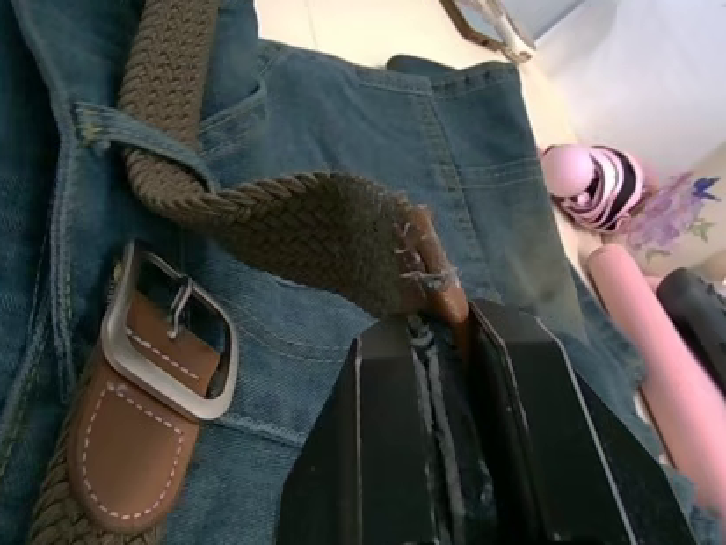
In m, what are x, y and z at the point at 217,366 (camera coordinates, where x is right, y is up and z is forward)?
(-0.039, -0.025, 0.185)

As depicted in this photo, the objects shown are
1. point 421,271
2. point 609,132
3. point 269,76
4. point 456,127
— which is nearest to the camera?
point 421,271

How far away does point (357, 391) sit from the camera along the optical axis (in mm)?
68

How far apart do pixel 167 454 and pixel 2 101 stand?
0.380 feet

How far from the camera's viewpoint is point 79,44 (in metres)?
0.23

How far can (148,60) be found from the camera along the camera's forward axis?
22.4 cm

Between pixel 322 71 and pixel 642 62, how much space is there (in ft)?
1.61

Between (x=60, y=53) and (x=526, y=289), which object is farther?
(x=526, y=289)

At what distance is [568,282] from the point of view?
395mm

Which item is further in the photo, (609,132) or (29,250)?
(609,132)

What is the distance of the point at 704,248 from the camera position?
1.909 feet

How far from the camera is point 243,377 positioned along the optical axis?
20.1 centimetres

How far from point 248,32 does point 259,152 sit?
0.05m

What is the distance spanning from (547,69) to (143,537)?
0.77 meters

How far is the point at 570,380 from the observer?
6.9cm

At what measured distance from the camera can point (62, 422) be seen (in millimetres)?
150

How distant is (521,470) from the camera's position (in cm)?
6.0

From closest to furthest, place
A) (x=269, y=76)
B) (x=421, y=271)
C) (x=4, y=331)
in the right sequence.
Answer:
(x=421, y=271) < (x=4, y=331) < (x=269, y=76)

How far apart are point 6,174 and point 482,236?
0.864 feet

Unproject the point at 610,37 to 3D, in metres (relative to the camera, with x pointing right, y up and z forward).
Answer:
(0.274, 0.258, 0.762)

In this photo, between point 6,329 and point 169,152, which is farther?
point 169,152

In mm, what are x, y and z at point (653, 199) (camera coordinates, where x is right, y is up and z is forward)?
(257, 64, 604)

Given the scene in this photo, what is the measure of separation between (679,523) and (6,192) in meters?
0.18
